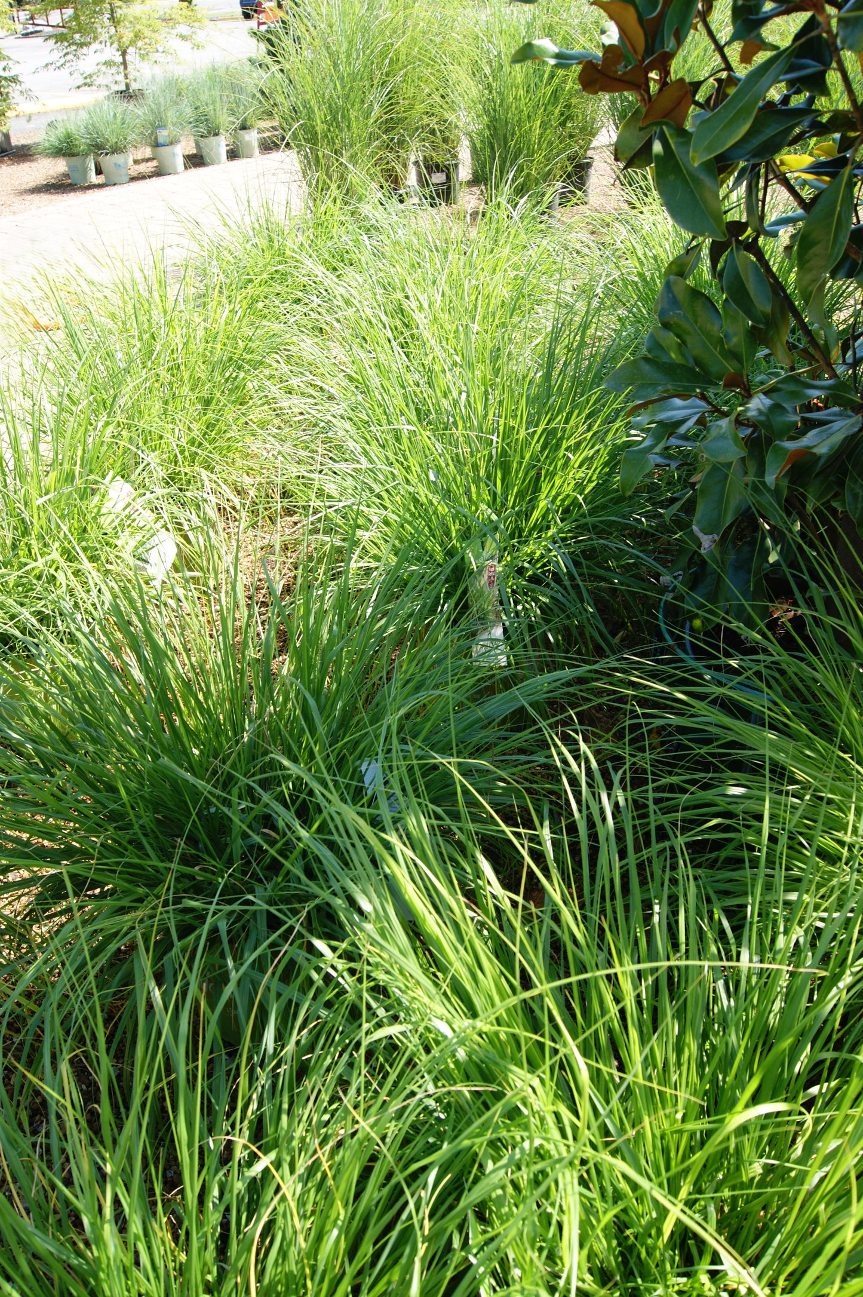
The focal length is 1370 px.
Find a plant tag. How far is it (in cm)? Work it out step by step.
Position in the image: (486, 602)
Edge pixels: (479, 539), (491, 665)
Size in the image = √((491 - 479)² + (665 - 539)²) = 127 px
Physical size ≈ 16.0 cm
Depth = focal length × physical size / size in the image = 1370 × 16.0 / 127 = 172.6 cm
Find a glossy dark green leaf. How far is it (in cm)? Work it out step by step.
Position in the image: (824, 240)
Edge pixels: (808, 313), (846, 166)
Size in the image = √((846 - 808)² + (313 - 166)²) = 152 px
Physical size ≈ 16.9 cm
Depth = focal length × physical size / size in the image = 1370 × 16.9 / 152 = 152.3 cm
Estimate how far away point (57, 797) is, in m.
1.59
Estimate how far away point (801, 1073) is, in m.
1.37
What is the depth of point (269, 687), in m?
1.58
